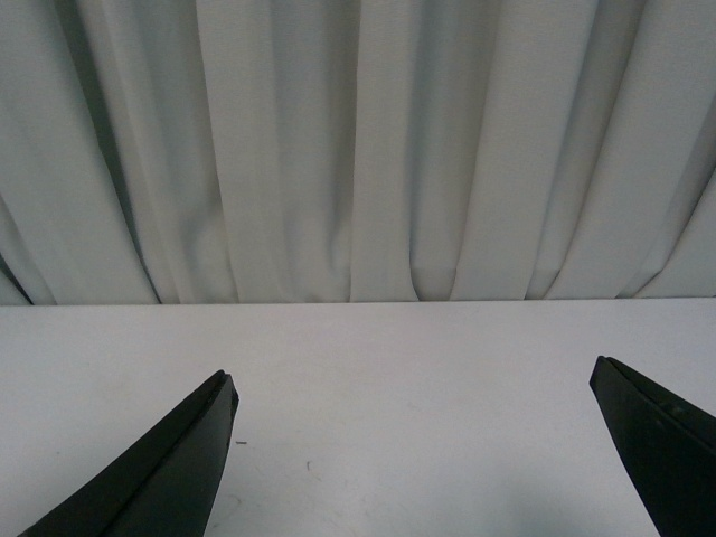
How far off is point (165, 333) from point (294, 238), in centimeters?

Approximately 19.9 centimeters.

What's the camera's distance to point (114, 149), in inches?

Somewhere near 19.2 inches.

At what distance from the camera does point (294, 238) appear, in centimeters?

That's 52.3 centimeters.

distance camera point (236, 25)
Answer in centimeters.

38.1 centimeters or so.

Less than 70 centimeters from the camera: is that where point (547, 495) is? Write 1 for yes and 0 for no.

1

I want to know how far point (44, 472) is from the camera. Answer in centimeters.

I'd estimate 37.6 centimeters.

